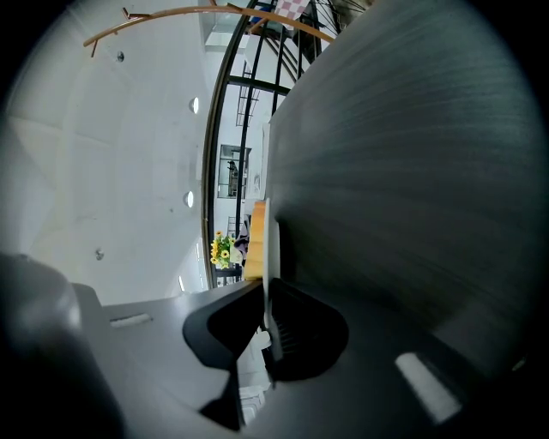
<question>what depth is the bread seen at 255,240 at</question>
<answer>0.116 m.</answer>
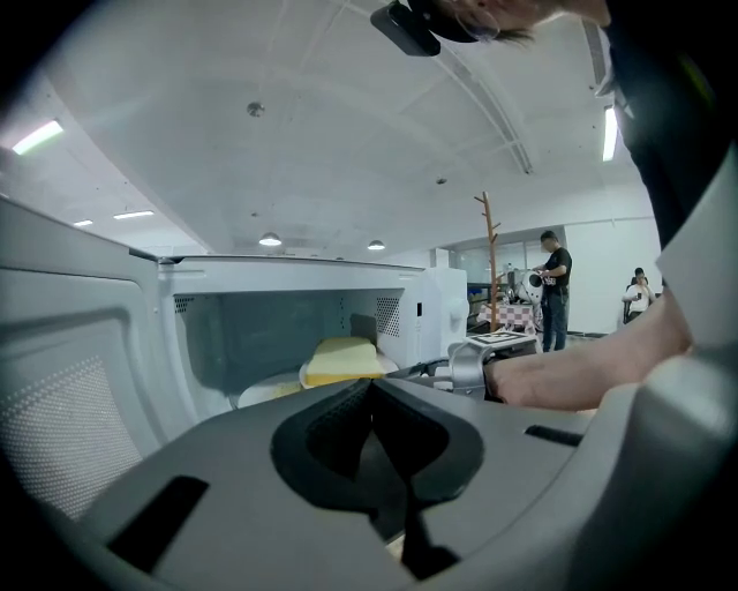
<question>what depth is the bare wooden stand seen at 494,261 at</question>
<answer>1.110 m.</answer>
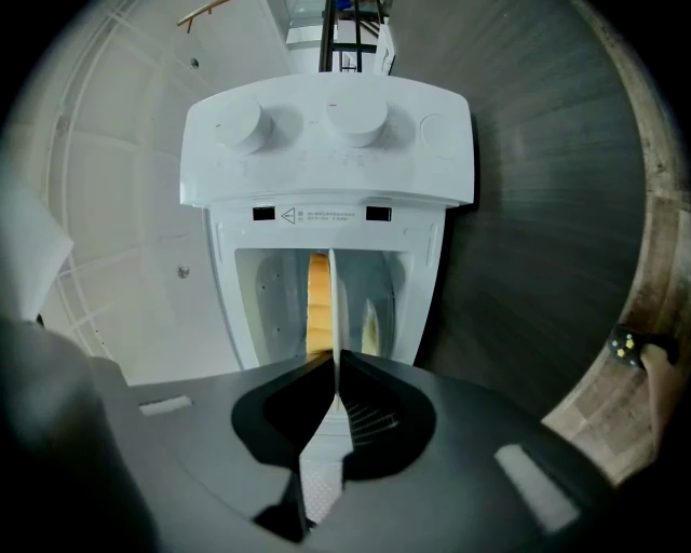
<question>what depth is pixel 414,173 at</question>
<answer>0.097 m.</answer>
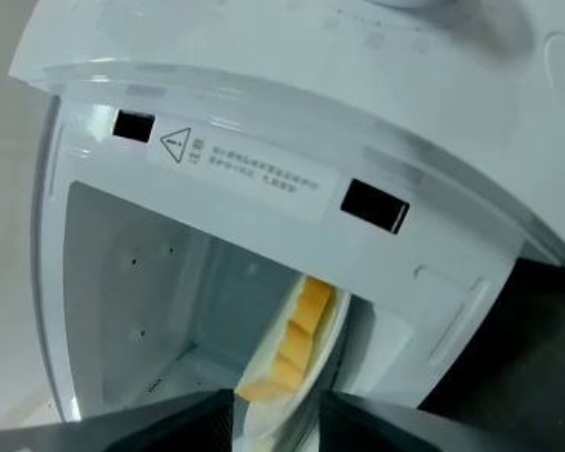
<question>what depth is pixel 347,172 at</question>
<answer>0.074 m.</answer>
